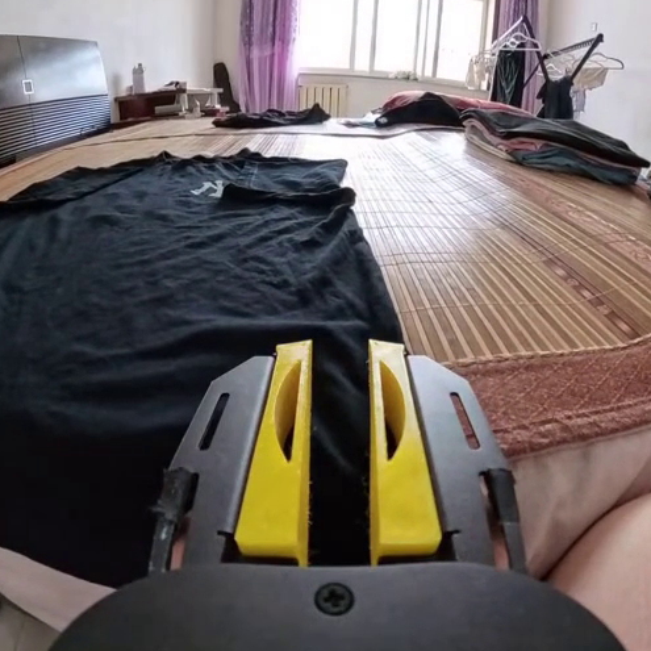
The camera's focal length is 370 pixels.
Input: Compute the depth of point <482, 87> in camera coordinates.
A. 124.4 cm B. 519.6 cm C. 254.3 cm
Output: B.
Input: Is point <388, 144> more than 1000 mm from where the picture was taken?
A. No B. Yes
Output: B.
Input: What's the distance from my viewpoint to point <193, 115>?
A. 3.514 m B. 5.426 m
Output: A.
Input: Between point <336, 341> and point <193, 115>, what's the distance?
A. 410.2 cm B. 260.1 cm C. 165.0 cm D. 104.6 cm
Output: A.
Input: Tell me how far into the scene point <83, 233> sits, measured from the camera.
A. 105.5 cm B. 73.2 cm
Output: B.
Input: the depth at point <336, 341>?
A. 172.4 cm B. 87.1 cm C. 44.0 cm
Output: C.
